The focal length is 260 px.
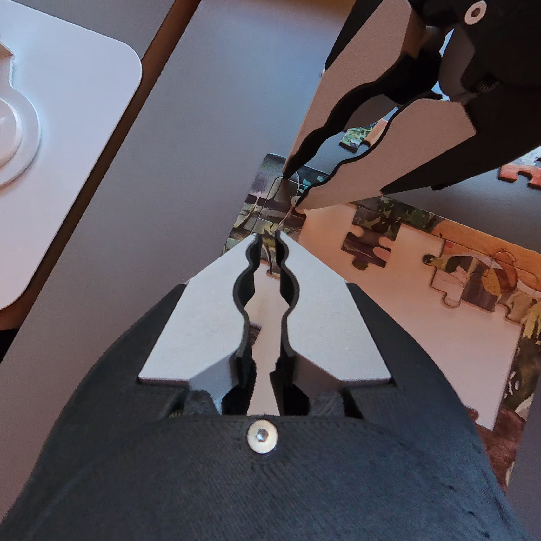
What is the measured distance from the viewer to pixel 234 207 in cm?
18.1

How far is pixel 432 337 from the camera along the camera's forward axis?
16.8cm

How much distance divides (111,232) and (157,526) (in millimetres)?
183

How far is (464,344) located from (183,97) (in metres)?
0.26

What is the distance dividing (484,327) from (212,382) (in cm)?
18.3

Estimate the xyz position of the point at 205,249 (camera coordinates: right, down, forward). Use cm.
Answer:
(-4.6, -1.6, 17.9)

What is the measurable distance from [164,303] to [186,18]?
251 millimetres

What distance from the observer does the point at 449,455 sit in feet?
0.17

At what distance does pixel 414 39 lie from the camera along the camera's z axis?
0.10 meters

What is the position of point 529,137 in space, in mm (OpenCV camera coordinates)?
(85, -44, 82)

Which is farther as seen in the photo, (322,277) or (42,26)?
(42,26)

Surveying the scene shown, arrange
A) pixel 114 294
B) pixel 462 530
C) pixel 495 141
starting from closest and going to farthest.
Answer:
pixel 462 530 < pixel 495 141 < pixel 114 294

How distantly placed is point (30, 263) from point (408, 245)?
263 millimetres

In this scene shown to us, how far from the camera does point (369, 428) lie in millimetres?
53

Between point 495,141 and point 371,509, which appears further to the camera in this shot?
point 495,141

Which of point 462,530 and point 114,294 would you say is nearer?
point 462,530

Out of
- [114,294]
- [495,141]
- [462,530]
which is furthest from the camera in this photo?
[114,294]

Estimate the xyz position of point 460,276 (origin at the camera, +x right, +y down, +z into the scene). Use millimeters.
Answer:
(126, 3, 171)

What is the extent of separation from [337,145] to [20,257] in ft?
0.79

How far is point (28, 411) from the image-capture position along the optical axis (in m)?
0.17

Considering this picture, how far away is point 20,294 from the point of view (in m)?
0.18

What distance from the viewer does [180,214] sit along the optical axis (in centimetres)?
18.2

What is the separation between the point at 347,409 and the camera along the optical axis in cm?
6.2
